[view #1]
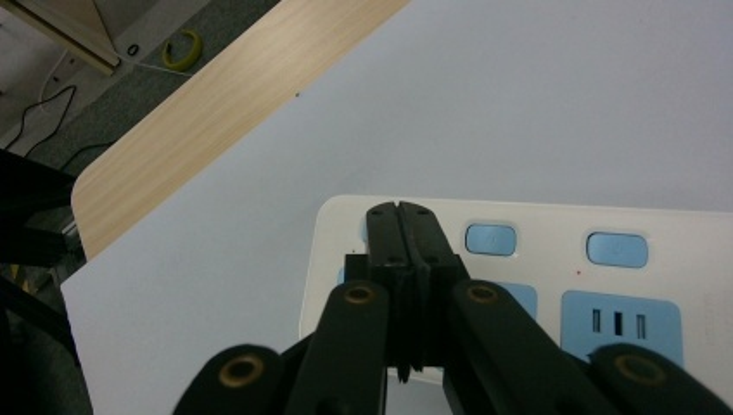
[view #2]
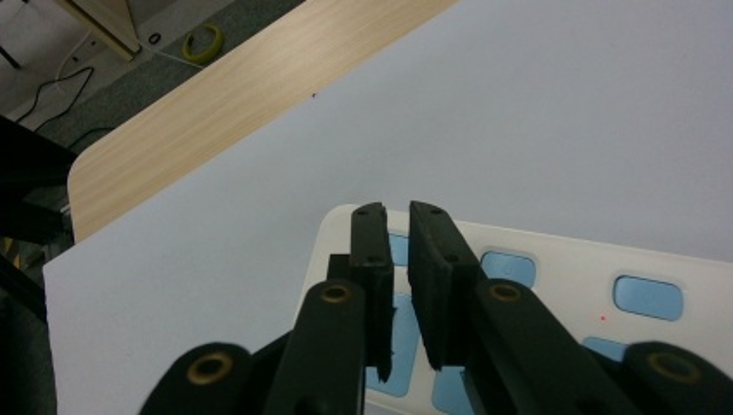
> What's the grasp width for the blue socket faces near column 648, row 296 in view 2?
0.5 inches
